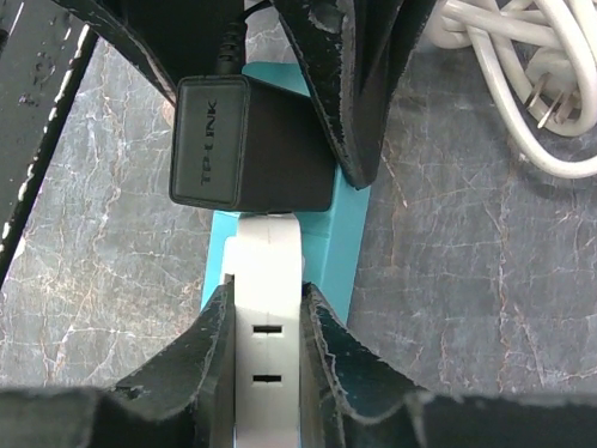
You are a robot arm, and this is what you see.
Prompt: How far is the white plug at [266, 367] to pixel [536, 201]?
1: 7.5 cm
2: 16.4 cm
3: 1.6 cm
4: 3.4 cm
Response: 2

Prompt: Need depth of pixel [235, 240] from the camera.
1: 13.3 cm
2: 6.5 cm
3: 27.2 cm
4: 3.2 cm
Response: 1

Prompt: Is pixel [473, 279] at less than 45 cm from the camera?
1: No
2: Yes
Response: 2

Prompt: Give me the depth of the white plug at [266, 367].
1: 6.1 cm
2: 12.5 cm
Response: 2

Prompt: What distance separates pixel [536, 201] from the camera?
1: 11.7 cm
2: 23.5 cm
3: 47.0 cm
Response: 2

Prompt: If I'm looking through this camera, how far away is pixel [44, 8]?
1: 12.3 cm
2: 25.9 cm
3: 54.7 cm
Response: 2

